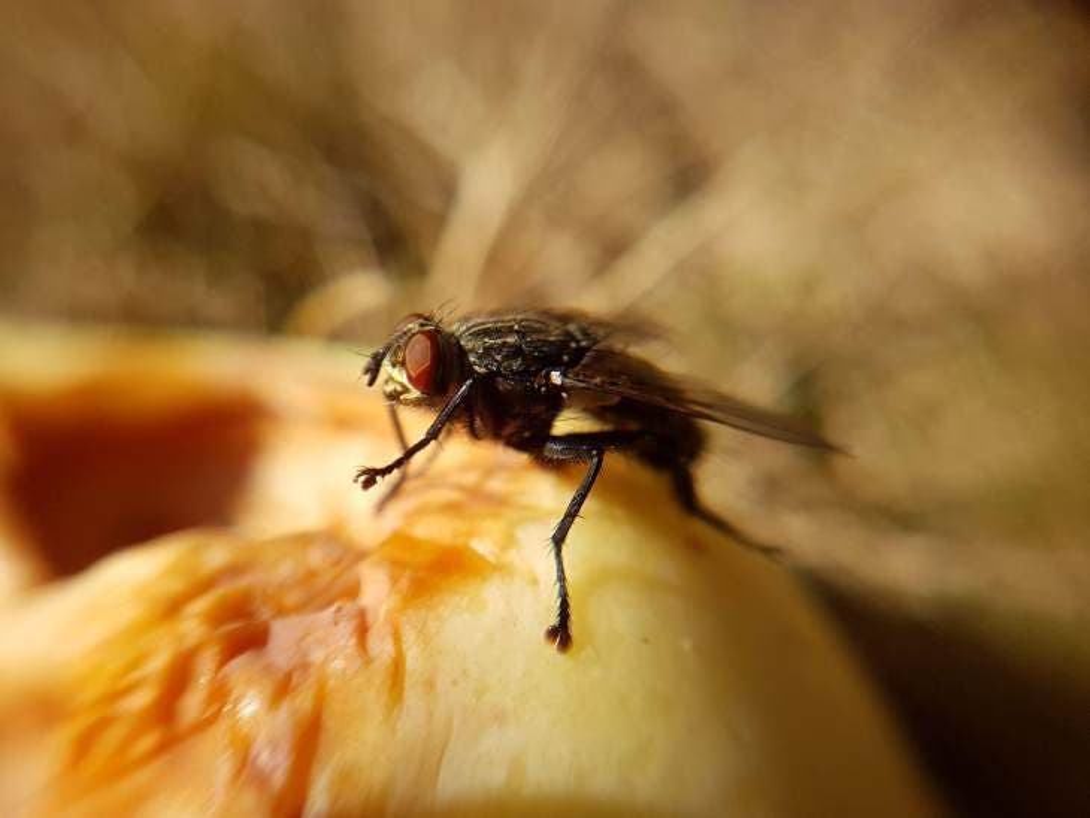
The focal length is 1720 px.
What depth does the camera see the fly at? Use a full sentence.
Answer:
The fly sits 0.036 meters from the camera.
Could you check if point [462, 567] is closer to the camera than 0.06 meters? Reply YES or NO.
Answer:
YES
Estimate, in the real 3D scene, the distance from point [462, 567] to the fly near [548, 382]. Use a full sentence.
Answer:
The real-world distance between point [462, 567] and the fly near [548, 382] is approximately 0.006 meters.
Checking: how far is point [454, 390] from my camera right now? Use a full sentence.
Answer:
Looking through the camera, point [454, 390] is about 0.036 meters away.
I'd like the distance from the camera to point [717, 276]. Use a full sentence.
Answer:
The z-distance from the camera to point [717, 276] is 0.044 meters.
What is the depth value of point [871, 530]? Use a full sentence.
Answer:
The range from the camera to point [871, 530] is 0.042 meters.
